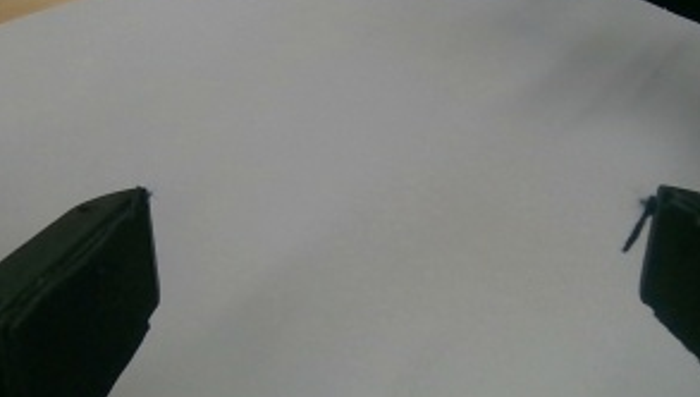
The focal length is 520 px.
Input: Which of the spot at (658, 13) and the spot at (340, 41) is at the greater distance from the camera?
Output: The spot at (658, 13).
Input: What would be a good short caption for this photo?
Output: Open gripper over a pale surface
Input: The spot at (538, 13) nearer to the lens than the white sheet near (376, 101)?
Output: No.
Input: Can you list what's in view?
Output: Two dark gripper fingers, a pale surface, a tan corner, a black corner
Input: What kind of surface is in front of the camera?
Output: It's a plain, pale grey or white surface, with a bit of tan showing at the top left corner.
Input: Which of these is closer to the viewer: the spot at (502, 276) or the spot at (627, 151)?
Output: The spot at (502, 276).
